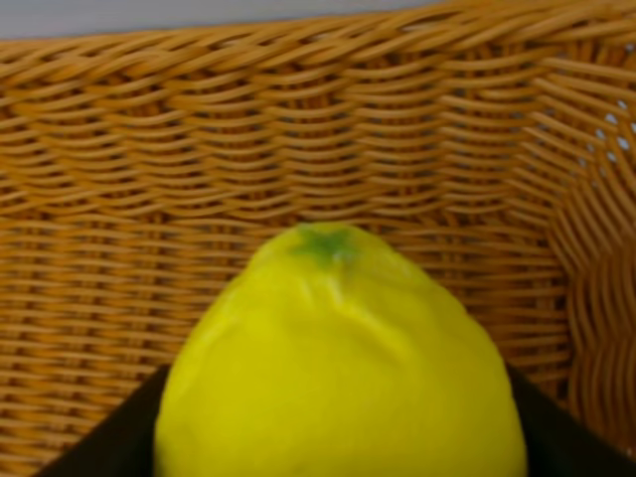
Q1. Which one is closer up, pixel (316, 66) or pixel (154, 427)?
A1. pixel (154, 427)

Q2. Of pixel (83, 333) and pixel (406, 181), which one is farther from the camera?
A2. pixel (83, 333)

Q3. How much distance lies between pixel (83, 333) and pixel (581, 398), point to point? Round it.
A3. ~15 centimetres

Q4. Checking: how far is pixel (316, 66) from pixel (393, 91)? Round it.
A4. ~2 centimetres

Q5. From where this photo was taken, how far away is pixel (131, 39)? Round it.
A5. ~16 centimetres

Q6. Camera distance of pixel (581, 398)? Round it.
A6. ~16 centimetres

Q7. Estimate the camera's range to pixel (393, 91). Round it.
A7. ~15 centimetres

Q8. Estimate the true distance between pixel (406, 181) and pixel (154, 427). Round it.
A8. ~10 centimetres

